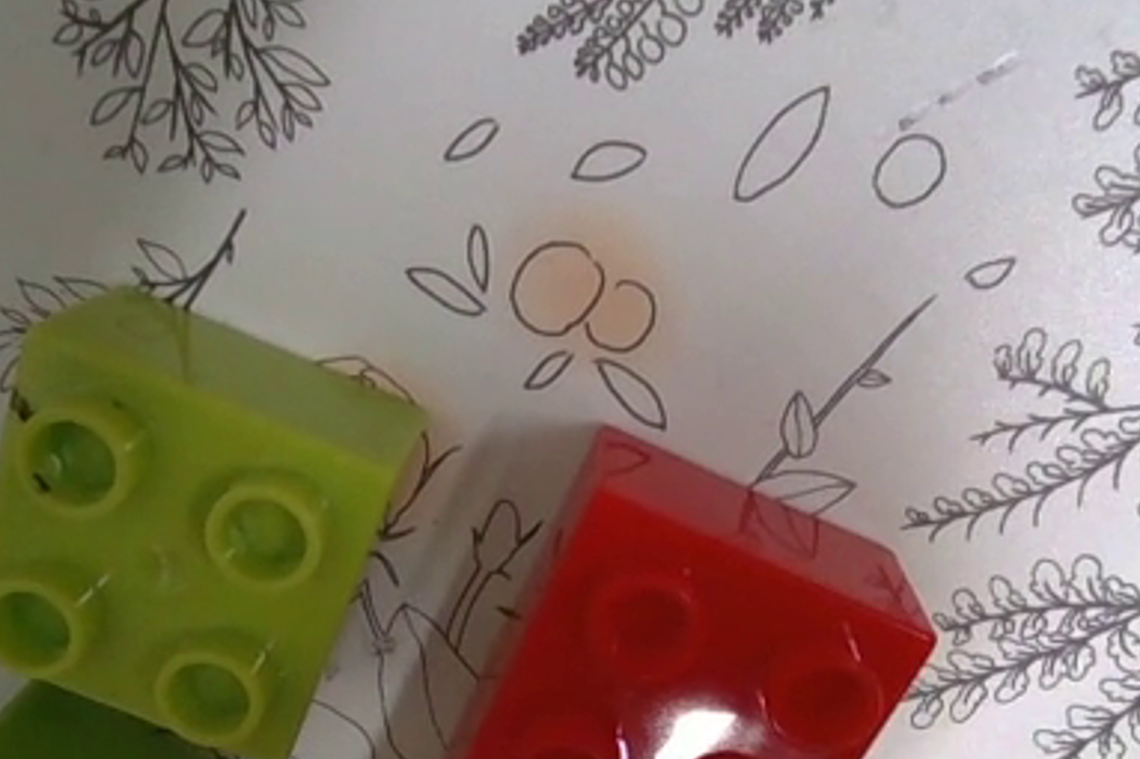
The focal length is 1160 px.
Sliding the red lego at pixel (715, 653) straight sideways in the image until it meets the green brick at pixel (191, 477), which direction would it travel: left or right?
left
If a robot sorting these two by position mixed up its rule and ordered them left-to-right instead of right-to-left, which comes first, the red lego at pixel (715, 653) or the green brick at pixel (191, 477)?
the green brick
